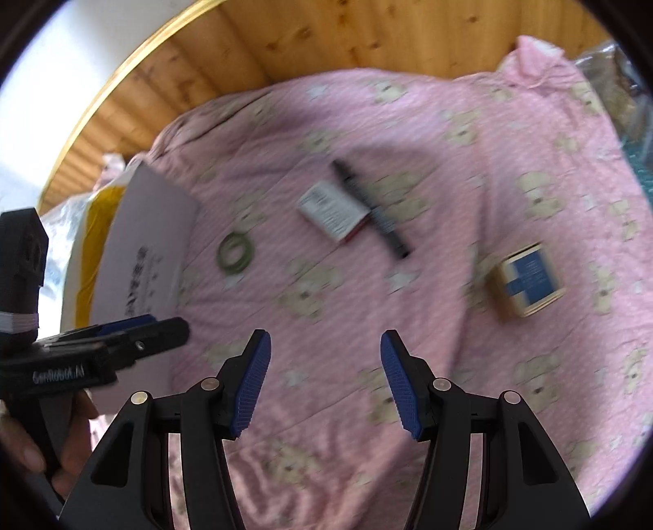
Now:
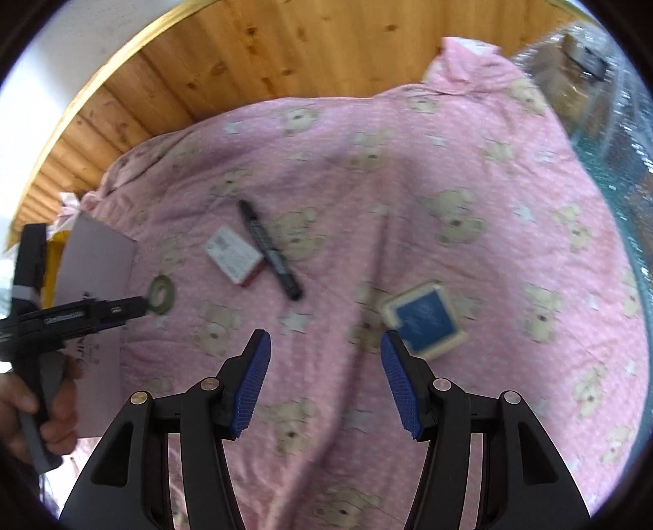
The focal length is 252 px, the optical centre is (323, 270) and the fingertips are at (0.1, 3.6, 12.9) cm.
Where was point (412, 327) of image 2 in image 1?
[522, 282]
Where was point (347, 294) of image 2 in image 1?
[454, 254]
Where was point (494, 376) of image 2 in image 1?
[568, 341]
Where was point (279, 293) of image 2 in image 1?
[384, 251]
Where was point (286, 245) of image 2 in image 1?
[390, 205]
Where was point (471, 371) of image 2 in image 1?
[552, 335]
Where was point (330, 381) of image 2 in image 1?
[441, 339]
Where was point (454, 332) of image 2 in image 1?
[555, 288]
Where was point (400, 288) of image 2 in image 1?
[501, 252]
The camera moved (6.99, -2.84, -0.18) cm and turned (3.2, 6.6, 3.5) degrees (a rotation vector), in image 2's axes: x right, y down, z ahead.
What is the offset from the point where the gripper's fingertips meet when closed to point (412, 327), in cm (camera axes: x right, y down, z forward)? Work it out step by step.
Same point in image 1: (522, 282)
Lens distortion: too large to triangulate
Estimated depth: about 15.3 cm
Right of the camera: about 5.7 cm
Down from the camera: about 3.7 cm
From the fingertips = (right, down, depth) - fingertips = (5.7, 3.7, 15.3) - (0.1, 3.6, 12.9) = (5.6, 0.1, 2.4) cm
Is that point where the fingertips would close? no
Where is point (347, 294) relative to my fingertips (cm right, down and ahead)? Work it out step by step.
Same point in image 1: (454, 254)
Lens distortion: too large to triangulate
Estimated depth: about 20.8 cm
Right of the camera = (x - centre x) * depth / focal length = (347 - 323) * 20.8 / 252 = 2.0 cm
Down from the camera = (y - centre y) * depth / focal length = (294 - 270) * 20.8 / 252 = 2.0 cm
From the fingertips = (right, down, depth) - fingertips = (2.0, 2.0, 20.8) - (0.1, 3.6, 12.9) = (1.9, -1.6, 7.9) cm
Is that point where the fingertips would close? no
